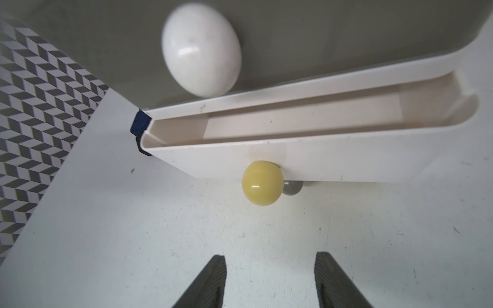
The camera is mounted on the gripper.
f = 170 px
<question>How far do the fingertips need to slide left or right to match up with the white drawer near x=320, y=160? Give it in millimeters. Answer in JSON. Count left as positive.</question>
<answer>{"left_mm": -32}</answer>
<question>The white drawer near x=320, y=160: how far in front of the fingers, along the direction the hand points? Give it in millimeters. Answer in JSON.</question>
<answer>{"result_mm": 34}</answer>
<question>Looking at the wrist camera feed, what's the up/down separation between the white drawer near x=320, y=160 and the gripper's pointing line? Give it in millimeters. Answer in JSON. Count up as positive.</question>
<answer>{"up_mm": 41}</answer>
